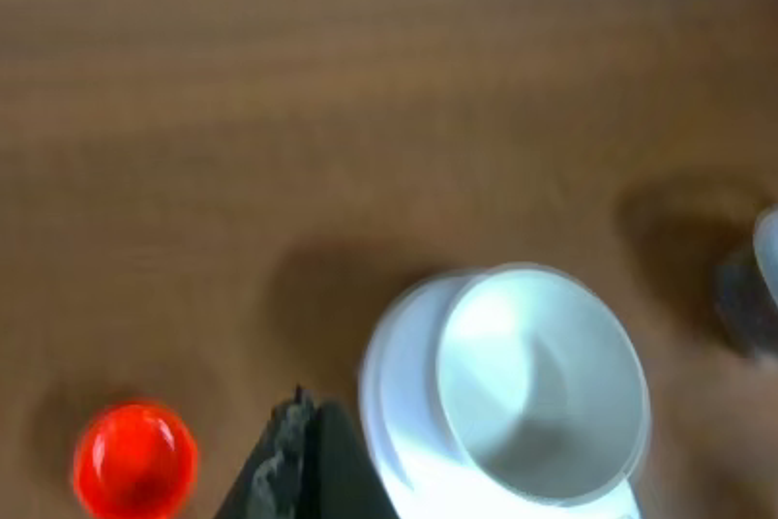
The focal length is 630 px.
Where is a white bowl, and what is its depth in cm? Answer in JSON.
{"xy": [542, 386], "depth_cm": 36.7}
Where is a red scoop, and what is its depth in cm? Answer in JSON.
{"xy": [134, 465], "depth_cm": 33.1}
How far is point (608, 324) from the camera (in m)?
0.346
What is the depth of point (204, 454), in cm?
34.8
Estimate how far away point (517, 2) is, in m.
0.551
